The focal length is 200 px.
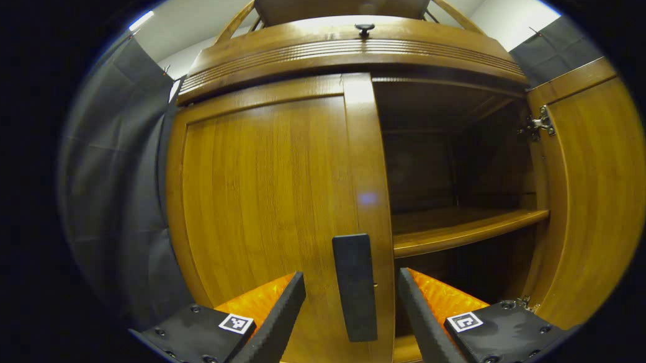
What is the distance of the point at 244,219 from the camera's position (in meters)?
0.209

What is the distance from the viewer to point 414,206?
495 millimetres

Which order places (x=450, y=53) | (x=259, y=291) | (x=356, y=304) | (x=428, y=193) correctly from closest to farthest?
(x=259, y=291)
(x=356, y=304)
(x=450, y=53)
(x=428, y=193)

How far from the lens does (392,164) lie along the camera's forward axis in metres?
0.496

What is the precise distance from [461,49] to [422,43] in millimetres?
71

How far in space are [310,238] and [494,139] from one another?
16.14 inches

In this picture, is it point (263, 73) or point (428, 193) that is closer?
point (263, 73)

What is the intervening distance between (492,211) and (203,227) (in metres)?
0.464

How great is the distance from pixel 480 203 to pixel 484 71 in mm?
346

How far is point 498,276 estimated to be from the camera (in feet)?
0.834

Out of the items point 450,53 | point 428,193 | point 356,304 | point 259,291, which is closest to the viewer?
point 259,291

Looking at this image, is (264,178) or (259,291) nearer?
(259,291)

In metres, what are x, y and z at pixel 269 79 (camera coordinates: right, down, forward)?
(-0.072, -0.145, 0.214)

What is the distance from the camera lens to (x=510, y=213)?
213 mm

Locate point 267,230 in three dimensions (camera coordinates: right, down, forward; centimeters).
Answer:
(-6.2, 6.0, 20.6)

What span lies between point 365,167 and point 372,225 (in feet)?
0.224

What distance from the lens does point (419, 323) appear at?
7.1cm

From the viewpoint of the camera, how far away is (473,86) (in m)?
0.191

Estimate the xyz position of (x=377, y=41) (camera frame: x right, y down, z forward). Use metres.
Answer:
(0.066, -0.219, 0.199)

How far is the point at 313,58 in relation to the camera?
20.5cm

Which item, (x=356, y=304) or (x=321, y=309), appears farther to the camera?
(x=321, y=309)

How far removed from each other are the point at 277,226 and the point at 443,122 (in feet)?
1.450

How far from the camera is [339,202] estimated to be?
0.201 meters
